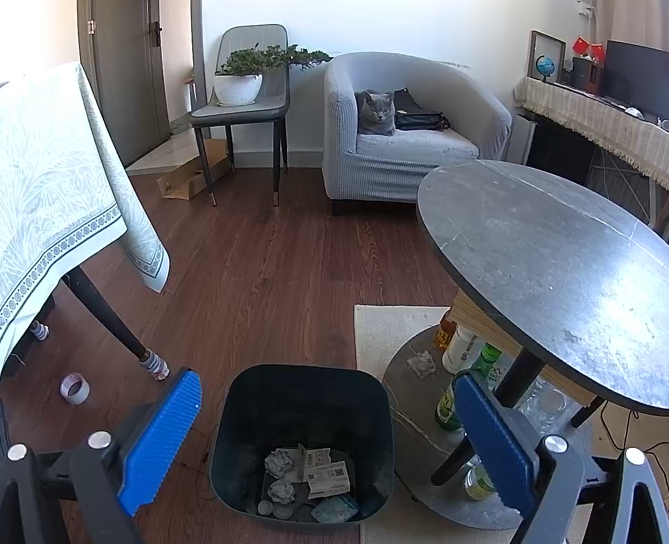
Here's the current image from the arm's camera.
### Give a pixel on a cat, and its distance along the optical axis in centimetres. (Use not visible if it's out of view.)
<376, 113>, 102.0 cm

